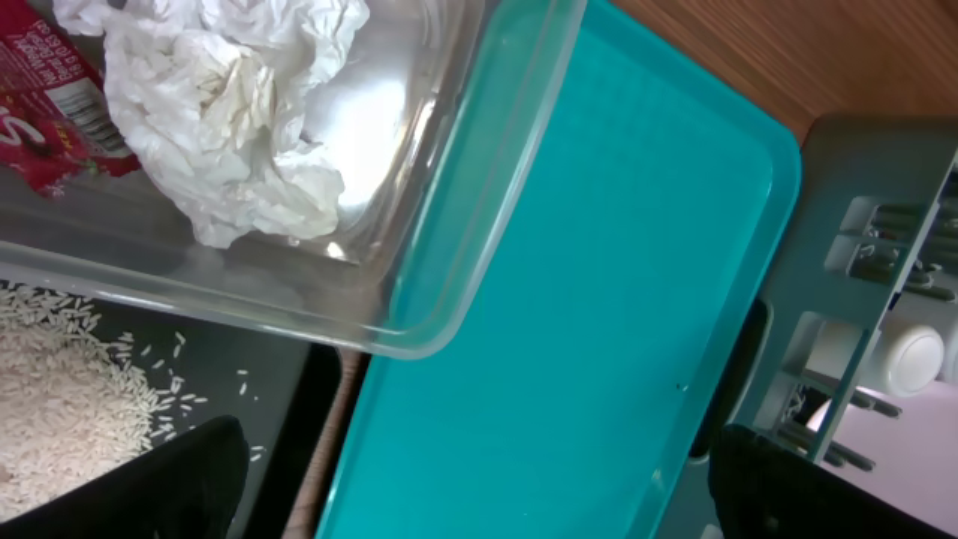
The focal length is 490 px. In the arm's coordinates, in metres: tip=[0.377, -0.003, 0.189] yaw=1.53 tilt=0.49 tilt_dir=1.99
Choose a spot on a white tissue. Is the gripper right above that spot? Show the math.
White tissue: at (217, 62)
Spot straight below the gripper: (326, 251)
Error right in the image ≈ -0.042 m
Error up in the image ≈ 0.085 m
Image right, in the arm's axes = (cos(yaw), sin(yaw)) = (cos(1.53), sin(1.53)) = (0.041, 0.999)
Image up, in the arm's axes = (-sin(yaw), cos(yaw)) = (-0.999, 0.041)
Move = error right × image right + error up × image up = -0.042 × (0.041, 0.999) + 0.085 × (-0.999, 0.041) = (-0.087, -0.038) m
Target = tip + move = (0.377, -0.003) + (-0.087, -0.038) = (0.290, -0.041) m
Distance to move = √((-0.087)² + (-0.038)²) = 0.095 m
Lined up (within 0.02 m)? 0.095 ≥ 0.02, so no
